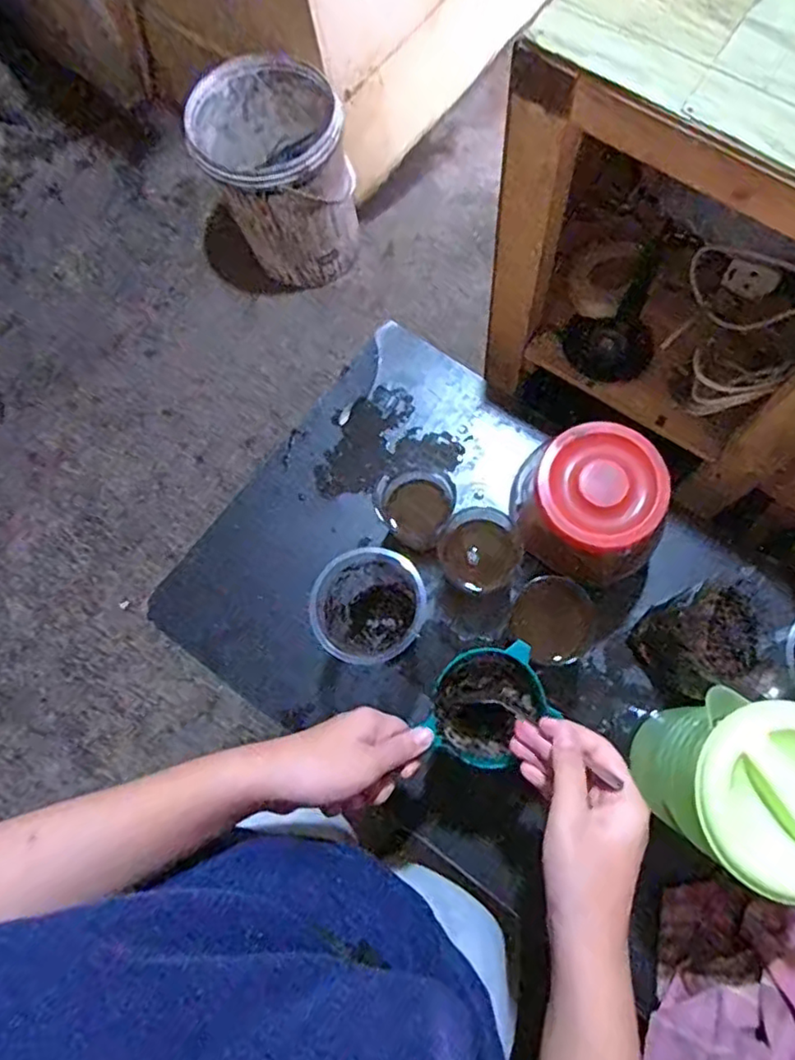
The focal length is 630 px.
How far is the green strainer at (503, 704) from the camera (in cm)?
48.1
